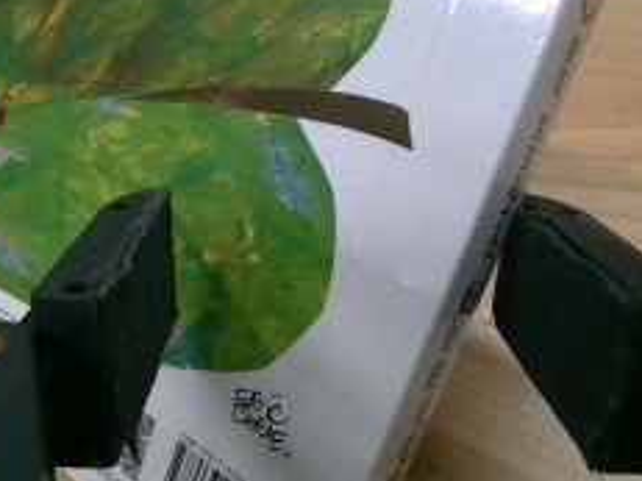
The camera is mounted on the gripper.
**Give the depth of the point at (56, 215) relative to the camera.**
0.108 metres

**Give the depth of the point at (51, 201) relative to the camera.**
0.108 metres

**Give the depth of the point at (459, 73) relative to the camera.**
0.080 metres

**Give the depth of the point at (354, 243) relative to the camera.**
0.086 metres

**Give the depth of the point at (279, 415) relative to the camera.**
0.091 metres

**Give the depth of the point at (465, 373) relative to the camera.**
0.138 metres

